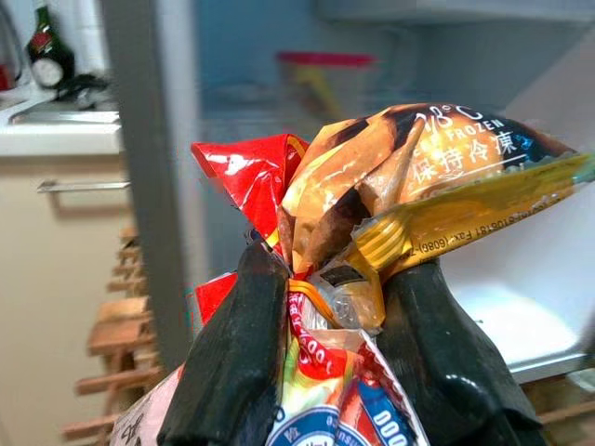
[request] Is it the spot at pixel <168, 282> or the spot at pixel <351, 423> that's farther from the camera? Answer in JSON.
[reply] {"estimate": "spot at pixel <168, 282>"}
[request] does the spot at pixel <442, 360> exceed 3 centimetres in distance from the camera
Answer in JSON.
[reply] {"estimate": true}
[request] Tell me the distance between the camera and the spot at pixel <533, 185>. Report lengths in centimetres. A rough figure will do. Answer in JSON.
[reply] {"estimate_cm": 7}
